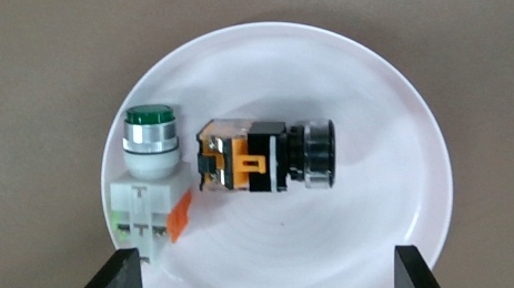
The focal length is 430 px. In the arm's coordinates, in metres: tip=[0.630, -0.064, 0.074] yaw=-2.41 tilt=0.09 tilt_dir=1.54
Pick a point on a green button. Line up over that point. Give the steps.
Green button: pixel (155, 113)
Where the gripper would land: (283, 178)
Error right in the image ≈ -0.062 m
Error up in the image ≈ 0.043 m
Image right, in the arm's axes = (cos(yaw), sin(yaw)) = (cos(-2.41), sin(-2.41)) = (-0.744, -0.668)
Image up, in the arm's axes = (-sin(yaw), cos(yaw)) = (0.668, -0.744)
Move = error right × image right + error up × image up = -0.062 × (-0.744, -0.668) + 0.043 × (0.668, -0.744) = (0.075, 0.009) m
Goal = tip + move = (0.630, -0.064) + (0.075, 0.009) = (0.705, -0.055) m
Length of the move = √(0.075² + 0.009²) = 0.076 m
Lined up already (within 0.02 m)? 0.076 ≥ 0.02, so no
